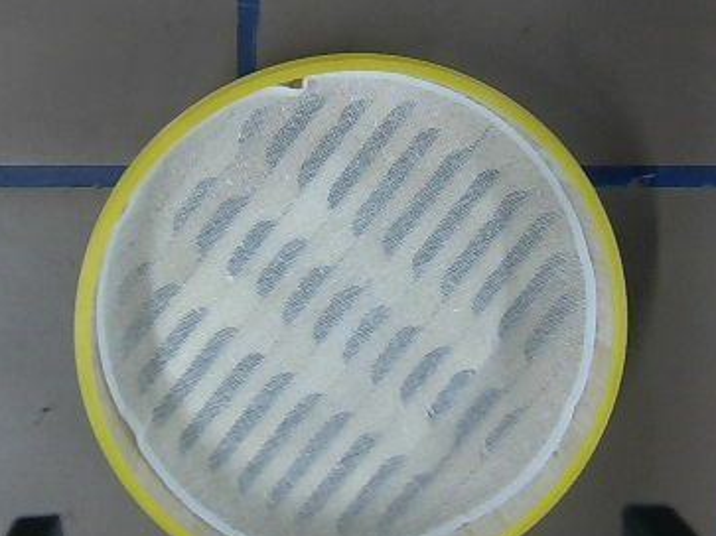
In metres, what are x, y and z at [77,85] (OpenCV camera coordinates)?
(-0.126, -0.082, 0.400)

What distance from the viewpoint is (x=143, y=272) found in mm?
394

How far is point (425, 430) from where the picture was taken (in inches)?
16.75

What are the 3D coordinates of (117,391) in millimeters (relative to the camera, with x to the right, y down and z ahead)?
(-104, 54, 394)

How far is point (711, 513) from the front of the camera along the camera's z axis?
18.44 inches

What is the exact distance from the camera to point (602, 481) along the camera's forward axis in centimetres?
46.2

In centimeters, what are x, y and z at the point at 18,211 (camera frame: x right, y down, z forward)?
(-15.5, -2.5, 40.8)

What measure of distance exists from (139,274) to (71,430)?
91 millimetres

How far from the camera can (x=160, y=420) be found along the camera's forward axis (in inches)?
16.08

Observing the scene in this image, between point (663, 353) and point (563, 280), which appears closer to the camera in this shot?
point (563, 280)

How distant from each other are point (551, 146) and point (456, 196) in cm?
4.6

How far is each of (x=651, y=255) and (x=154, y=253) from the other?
0.23 meters

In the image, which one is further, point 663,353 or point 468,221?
point 663,353

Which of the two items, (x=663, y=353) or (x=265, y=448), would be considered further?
(x=663, y=353)

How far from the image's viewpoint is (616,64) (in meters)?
0.42

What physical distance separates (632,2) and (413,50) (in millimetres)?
100

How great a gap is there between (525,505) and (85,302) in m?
0.21

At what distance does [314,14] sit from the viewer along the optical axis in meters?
0.41

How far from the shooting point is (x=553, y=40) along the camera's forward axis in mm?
420

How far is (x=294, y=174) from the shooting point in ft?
1.30

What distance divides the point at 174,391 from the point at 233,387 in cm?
2.6
